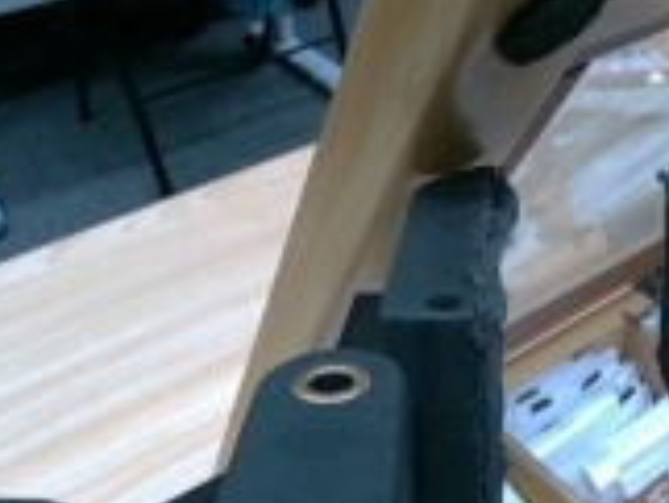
- For this image, determine the depth of the spot at (81,284).
a. 93.6 cm b. 48.7 cm
- b
- Which has the lower depth value, the spot at (367,480) or the spot at (68,480)?
a. the spot at (367,480) b. the spot at (68,480)
- a
- Say whether the spot at (197,60) sits closer to the lens than the spot at (376,205) does.
a. Yes b. No
- b
